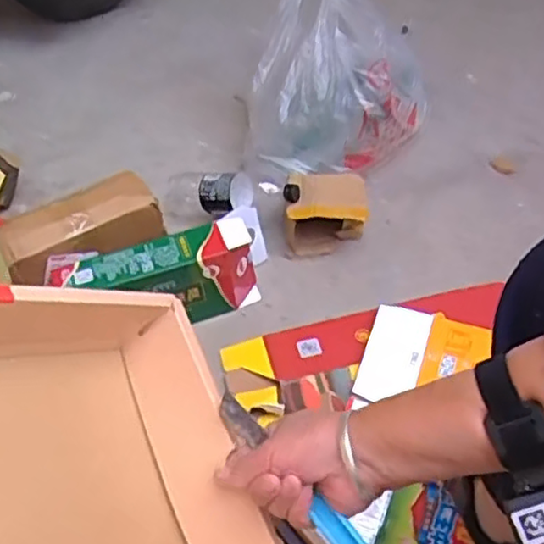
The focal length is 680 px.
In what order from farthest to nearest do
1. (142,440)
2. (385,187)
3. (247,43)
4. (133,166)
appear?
(247,43)
(133,166)
(385,187)
(142,440)

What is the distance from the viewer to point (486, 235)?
1214 millimetres

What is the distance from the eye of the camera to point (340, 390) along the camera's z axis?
974mm

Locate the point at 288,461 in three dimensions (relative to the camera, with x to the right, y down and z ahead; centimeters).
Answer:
(1.1, 12.9, 45.7)

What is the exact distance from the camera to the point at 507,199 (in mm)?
1239

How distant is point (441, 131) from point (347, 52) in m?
0.26

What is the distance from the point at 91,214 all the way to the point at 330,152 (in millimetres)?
458

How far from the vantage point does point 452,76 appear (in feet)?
4.96

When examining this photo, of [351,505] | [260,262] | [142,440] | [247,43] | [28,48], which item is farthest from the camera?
[28,48]

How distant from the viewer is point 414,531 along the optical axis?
822 mm

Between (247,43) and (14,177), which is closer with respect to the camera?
(14,177)

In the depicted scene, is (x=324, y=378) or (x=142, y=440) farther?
(x=324, y=378)

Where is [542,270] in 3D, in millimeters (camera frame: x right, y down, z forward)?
(194, -1, 474)

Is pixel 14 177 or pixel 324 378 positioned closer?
pixel 324 378

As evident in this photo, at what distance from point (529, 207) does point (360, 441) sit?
2.976 ft

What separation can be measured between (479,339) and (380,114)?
464 millimetres

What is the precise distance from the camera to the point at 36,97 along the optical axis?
1.75 metres

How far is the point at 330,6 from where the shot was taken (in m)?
1.23

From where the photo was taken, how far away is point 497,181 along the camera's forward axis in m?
1.28

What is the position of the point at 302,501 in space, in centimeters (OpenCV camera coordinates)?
(2.2, 16.1, 46.9)

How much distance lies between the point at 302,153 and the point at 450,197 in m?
0.29

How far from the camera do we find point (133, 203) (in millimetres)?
1067

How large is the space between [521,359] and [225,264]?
26.93 inches
